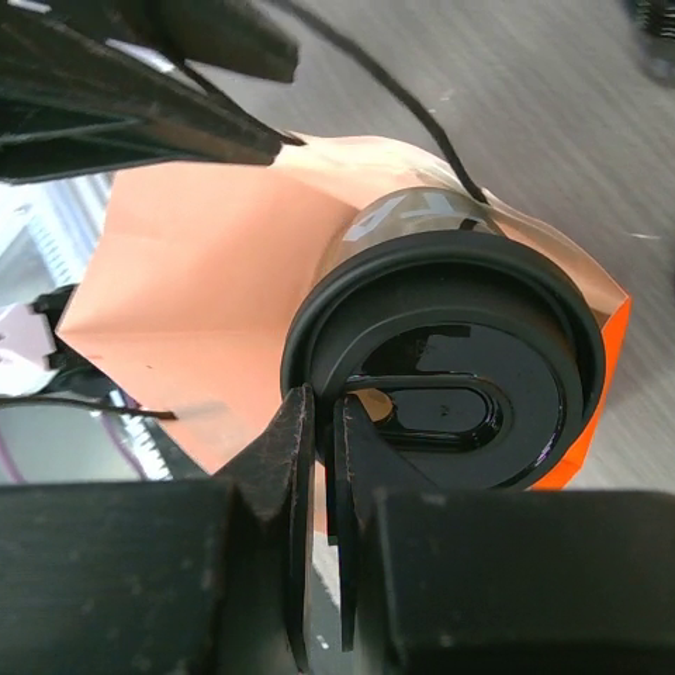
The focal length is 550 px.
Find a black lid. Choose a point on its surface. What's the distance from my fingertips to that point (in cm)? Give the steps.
Where the fingertips would meet: pixel (327, 403), depth ≈ 14.9 cm
Black lid: pixel (459, 324), depth ≈ 13.0 cm
Forward = object depth − fingertip depth = 13.0 − 14.9 = -1.9 cm
Right of the fingertips ≈ 3.1 cm
Down from the fingertips ≈ -2.1 cm
Straight-line distance = √(forward² + right² + down²) = √((-1.9)² + 3.1² + (-2.1)²) = 4.2 cm
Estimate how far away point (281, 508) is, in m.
0.07
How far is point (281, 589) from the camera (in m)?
0.07
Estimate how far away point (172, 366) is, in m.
0.26
